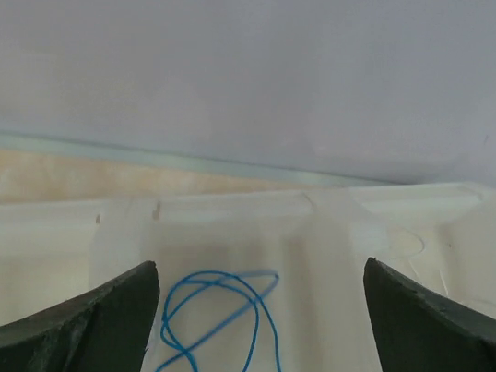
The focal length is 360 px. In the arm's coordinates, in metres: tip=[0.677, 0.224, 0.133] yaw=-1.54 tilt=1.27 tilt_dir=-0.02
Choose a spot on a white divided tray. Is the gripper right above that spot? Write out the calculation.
White divided tray: at (483, 247)
Where the gripper would land: (239, 303)
Gap right in the image ≈ 0.165 m
Gap up in the image ≈ 0.039 m
Image right, in the arm's axes = (cos(yaw), sin(yaw)) = (cos(-1.54), sin(-1.54)) = (0.031, -1.000)
Image up, in the arm's axes = (-sin(yaw), cos(yaw)) = (1.000, 0.031)
Move = gap right × image right + gap up × image up = 0.165 × (0.031, -1.000) + 0.039 × (1.000, 0.031) = (0.044, -0.164) m
Target = tip + move = (0.677, 0.224) + (0.044, -0.164) = (0.721, 0.060) m
Distance to move = √(0.044² + (-0.164)²) = 0.170 m
Lined up (within 0.02 m)? 0.170 ≥ 0.02, so no
